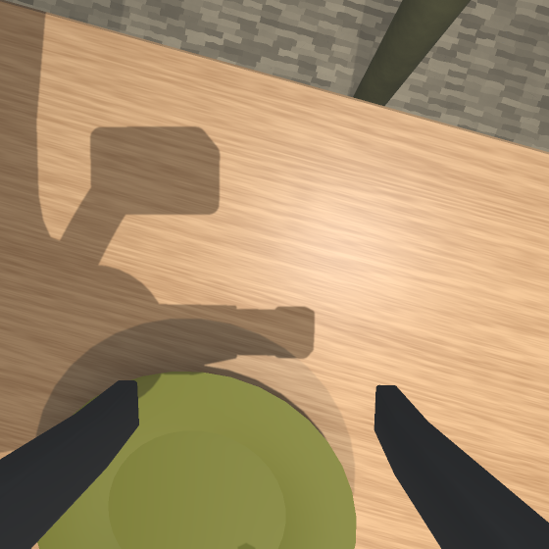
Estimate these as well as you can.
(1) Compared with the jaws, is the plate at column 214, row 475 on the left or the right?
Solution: Left.
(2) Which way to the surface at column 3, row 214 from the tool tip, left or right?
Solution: Left.
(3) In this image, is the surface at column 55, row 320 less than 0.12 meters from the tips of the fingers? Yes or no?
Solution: No.
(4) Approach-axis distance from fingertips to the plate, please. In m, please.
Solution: 0.111 meters.
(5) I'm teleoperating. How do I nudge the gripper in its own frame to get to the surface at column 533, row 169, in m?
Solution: Right by 0.167 meters, up by 0.101 meters and forward by 0.112 meters.
